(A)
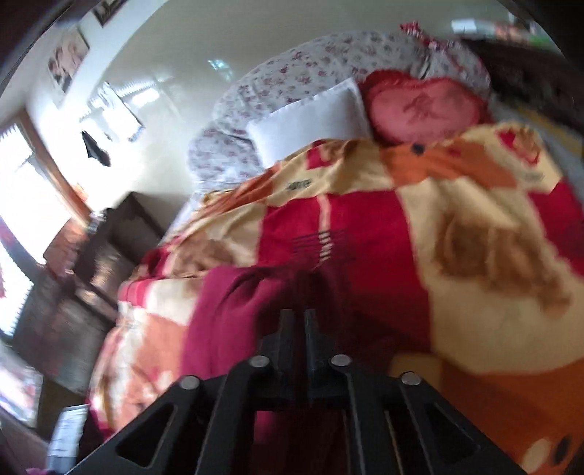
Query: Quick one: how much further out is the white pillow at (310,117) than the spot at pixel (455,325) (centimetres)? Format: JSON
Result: {"value_cm": 42.3}
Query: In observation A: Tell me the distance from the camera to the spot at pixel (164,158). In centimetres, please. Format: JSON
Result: {"value_cm": 122.7}
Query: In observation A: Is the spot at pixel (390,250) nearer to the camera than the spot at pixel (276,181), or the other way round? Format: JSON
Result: {"value": "spot at pixel (390,250)"}
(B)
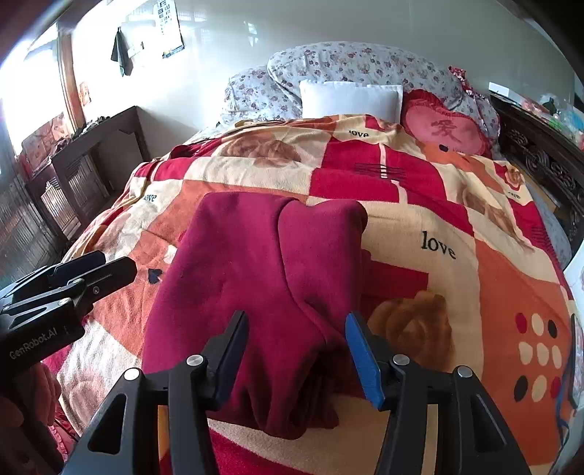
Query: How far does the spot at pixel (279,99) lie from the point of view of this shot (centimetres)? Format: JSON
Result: {"value_cm": 77.6}
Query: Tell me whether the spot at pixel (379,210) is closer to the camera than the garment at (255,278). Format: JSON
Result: {"value": false}
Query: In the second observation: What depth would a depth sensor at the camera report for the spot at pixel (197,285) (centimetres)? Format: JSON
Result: {"value_cm": 18.9}
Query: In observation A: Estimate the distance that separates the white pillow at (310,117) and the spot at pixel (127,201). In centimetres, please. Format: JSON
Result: {"value_cm": 163.5}
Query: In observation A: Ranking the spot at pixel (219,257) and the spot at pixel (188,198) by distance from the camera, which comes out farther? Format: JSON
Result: {"value": "spot at pixel (188,198)"}
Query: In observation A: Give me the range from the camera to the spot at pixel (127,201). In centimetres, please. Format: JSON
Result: {"value_cm": 141.9}
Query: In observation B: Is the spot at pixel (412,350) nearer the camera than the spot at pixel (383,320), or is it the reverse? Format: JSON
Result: {"value": "spot at pixel (412,350)"}
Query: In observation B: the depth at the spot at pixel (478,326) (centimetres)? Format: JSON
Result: {"value_cm": 19.3}
